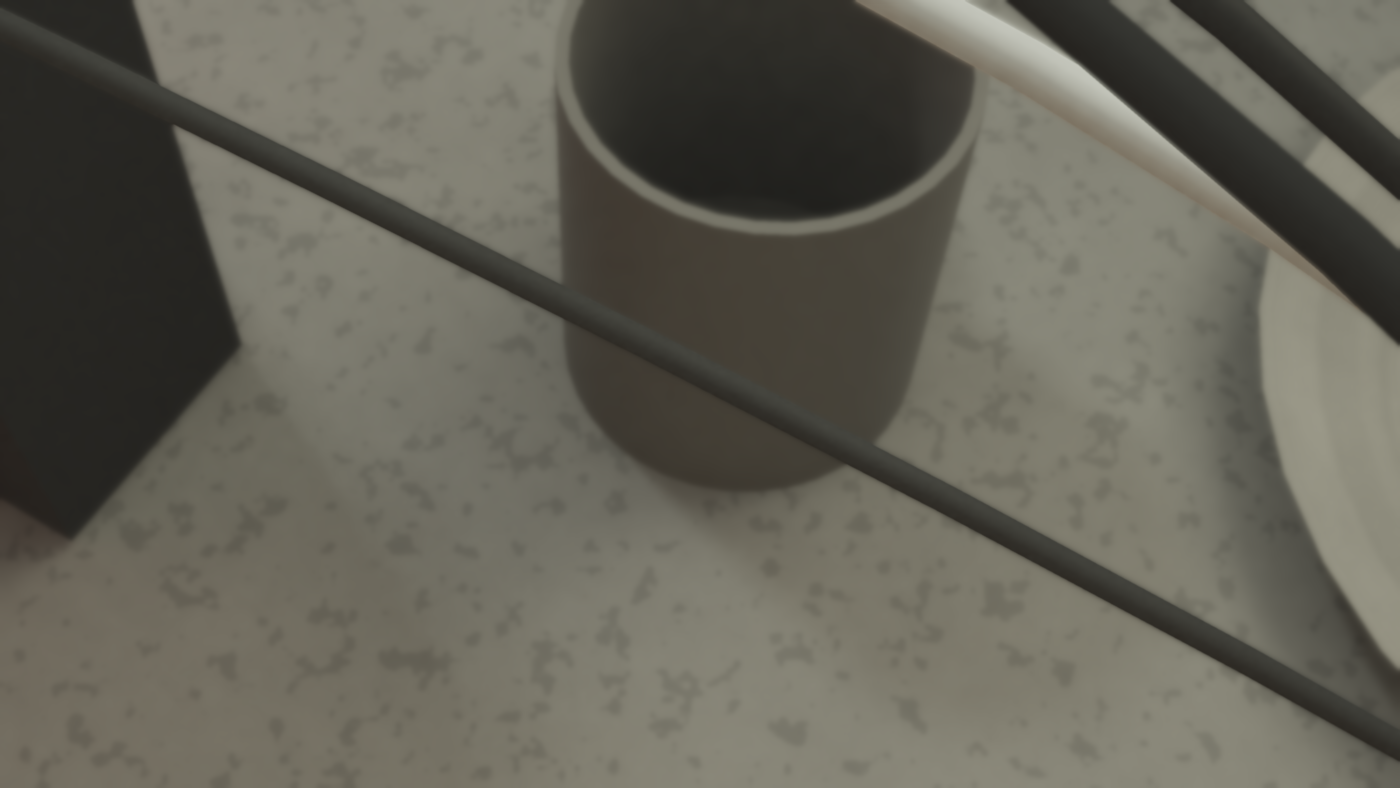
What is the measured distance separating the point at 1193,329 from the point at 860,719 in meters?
0.141

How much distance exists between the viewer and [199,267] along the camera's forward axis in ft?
1.378

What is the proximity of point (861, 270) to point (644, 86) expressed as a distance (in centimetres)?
9.1

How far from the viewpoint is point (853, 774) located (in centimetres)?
40.8

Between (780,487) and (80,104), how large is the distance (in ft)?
0.602

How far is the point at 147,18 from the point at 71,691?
7.87 inches

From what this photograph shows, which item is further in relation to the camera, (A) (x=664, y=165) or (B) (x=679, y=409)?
(A) (x=664, y=165)

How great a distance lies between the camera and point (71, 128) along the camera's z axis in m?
0.352

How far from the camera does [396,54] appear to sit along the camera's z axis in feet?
1.671

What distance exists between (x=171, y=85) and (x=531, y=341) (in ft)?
0.425

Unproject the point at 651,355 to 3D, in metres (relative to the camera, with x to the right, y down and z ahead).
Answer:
(-0.005, -0.004, 0.182)

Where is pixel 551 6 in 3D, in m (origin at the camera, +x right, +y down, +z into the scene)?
(-0.042, -0.110, 0.521)

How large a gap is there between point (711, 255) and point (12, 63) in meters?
0.134

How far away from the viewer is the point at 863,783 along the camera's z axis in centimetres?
40.7

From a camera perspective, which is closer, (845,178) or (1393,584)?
(1393,584)

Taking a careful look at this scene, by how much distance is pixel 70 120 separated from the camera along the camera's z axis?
351mm

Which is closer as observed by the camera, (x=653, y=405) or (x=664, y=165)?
(x=653, y=405)

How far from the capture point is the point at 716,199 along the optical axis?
1.586 ft

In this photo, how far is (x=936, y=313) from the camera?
0.473m

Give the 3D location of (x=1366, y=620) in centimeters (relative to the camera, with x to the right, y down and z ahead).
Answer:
(14.8, 5.0, 40.8)

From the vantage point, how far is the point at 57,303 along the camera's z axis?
14.80 inches
